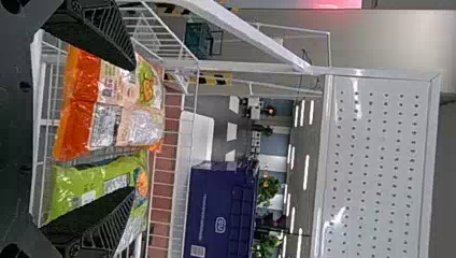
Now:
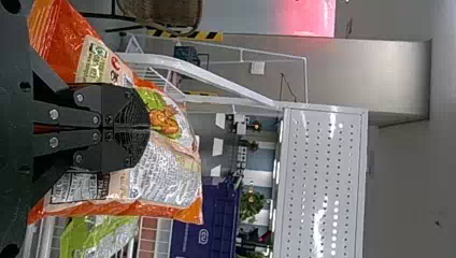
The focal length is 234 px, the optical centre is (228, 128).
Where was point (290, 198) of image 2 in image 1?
[333, 188]
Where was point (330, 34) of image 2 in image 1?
[357, 6]
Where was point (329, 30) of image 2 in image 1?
[356, 3]
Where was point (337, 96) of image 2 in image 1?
hidden
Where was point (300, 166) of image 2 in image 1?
[346, 148]
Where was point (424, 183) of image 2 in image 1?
out of view
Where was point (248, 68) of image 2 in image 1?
hidden
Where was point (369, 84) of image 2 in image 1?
[401, 60]
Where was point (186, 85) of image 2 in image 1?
hidden
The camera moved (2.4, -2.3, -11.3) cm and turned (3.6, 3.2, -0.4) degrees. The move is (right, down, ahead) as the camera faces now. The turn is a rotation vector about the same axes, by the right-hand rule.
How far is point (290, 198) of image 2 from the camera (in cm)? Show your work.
In image 1: (333, 188)
Lens distortion: small
Corrected for the turn = (333, 188) rotated by (-3.6, -3.2, 0.4) degrees = (319, 203)
Parallax in x = 319 - 290 = 29 px
Pixels from centre = 319 - 228 = 91 px
Depth = (focal length · move right - pixels from centre · move ahead) / parallax = (234 · 2.4 - 91 · (-11.3)) / 29 = (561.6 - (-1028.3)) / 29 = 1589.9 / 29 = 54.8 cm
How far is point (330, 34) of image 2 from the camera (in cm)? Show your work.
In image 1: (357, 6)
Lens distortion: small
Corrected for the turn = (357, 6) rotated by (-3.6, -3.2, 0.4) degrees = (338, 28)
Parallax in x = 338 - 330 = 8 px, too small to triangulate
Depth ≈ 230.2 cm
